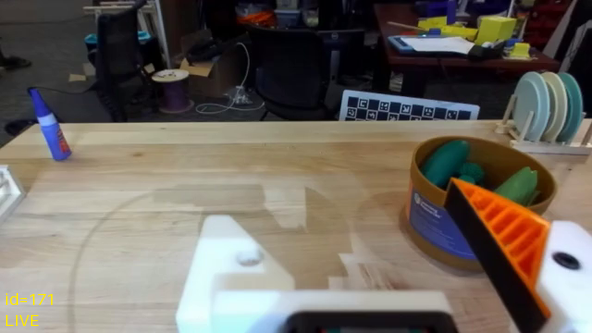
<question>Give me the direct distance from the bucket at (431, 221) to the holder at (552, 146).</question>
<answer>377mm</answer>
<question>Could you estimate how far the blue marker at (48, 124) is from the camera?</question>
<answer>537mm</answer>
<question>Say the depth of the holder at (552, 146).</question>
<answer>565mm</answer>
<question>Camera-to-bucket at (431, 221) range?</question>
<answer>347mm</answer>
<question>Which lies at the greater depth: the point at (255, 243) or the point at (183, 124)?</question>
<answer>the point at (183, 124)</answer>
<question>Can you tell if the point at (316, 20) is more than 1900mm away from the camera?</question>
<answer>yes</answer>
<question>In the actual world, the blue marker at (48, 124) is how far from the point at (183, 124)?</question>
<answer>217mm</answer>
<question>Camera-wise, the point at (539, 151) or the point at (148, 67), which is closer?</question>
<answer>the point at (539, 151)</answer>
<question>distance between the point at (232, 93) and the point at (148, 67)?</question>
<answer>794mm</answer>
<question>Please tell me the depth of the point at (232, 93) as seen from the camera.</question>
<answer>3347mm</answer>
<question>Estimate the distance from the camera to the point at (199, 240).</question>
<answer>402mm</answer>
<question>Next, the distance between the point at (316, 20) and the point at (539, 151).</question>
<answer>3469mm</answer>
